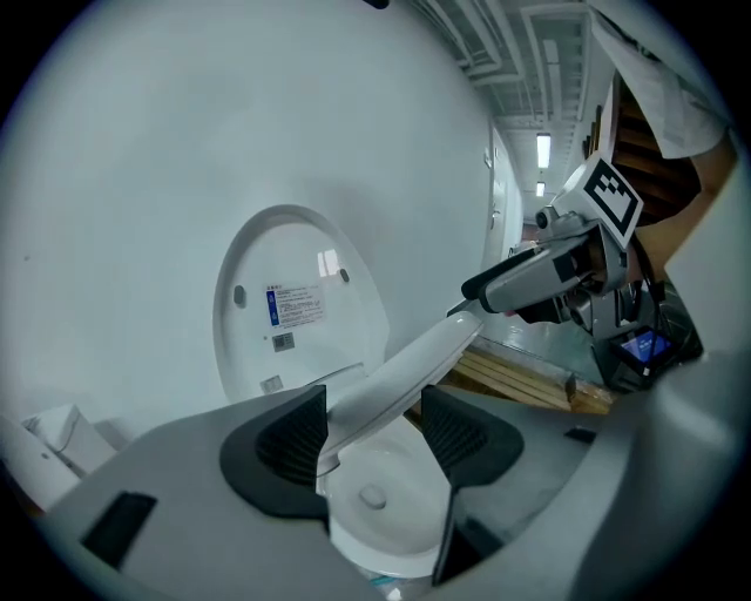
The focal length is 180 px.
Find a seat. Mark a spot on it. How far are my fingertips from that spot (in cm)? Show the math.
Where the fingertips would meet: at (386, 381), depth ≈ 11.0 cm
Seat: at (398, 365), depth ≈ 8.2 cm
Ahead = object depth − fingertip depth = 8.2 − 11.0 = -2.8 cm
Right of the fingertips ≈ 0.4 cm
Down from the fingertips ≈ -2.2 cm
Straight-line distance = √(ahead² + right² + down²) = √((-2.8)² + 0.4² + (-2.2)²) = 3.6 cm
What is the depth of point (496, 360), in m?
1.019
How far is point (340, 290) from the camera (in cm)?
48.4
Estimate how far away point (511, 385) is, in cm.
82.0
